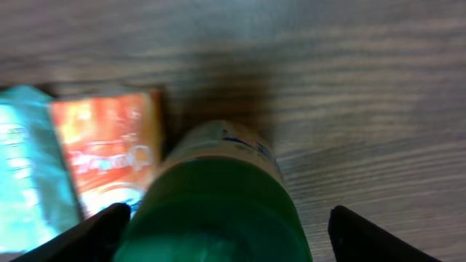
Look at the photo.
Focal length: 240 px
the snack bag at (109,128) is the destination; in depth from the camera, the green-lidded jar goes farther
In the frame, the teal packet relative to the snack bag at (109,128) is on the left.
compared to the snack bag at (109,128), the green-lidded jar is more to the right in this shot.
